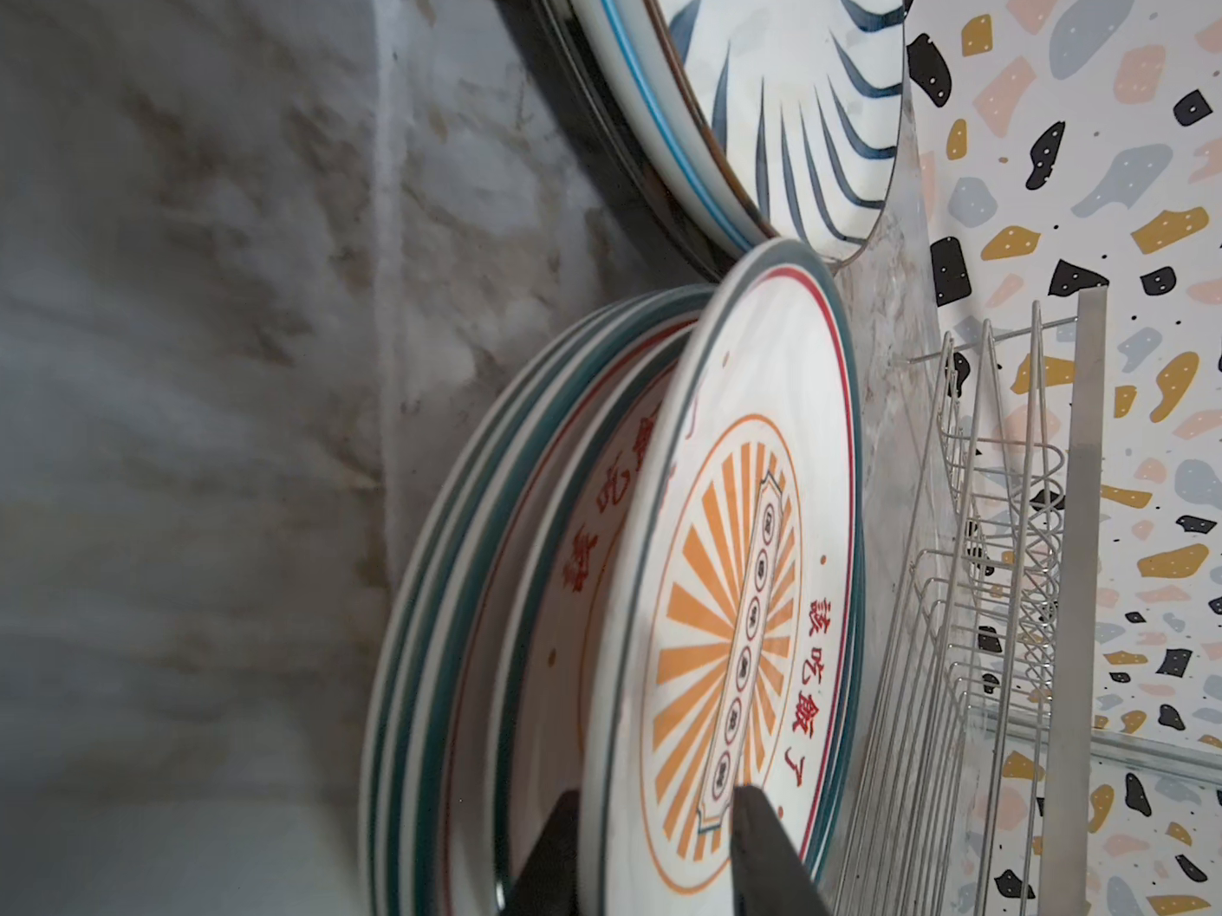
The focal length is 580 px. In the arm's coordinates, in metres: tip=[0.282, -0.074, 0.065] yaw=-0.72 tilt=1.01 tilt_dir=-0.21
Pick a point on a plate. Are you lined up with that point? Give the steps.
Plate: at (725, 652)
Going straight down, the gripper lands at: (441, 737)
Gap right in the image ≈ 0.055 m
Gap up in the image ≈ 0.011 m
Image right, in the arm's axes = (cos(yaw), sin(yaw)) = (cos(-0.72), sin(-0.72)) = (0.752, -0.659)
Image up, in the arm's axes = (-sin(yaw), cos(yaw)) = (0.659, 0.752)
Move = gap right × image right + gap up × image up = 0.055 × (0.752, -0.659) + 0.011 × (0.659, 0.752) = (0.049, -0.028) m
Target = tip + move = (0.282, -0.074) + (0.049, -0.028) = (0.331, -0.102) m
Distance to move = √(0.049² + (-0.028)²) = 0.056 m
Lined up (within 0.02 m)? 0.056 ≥ 0.02, so no
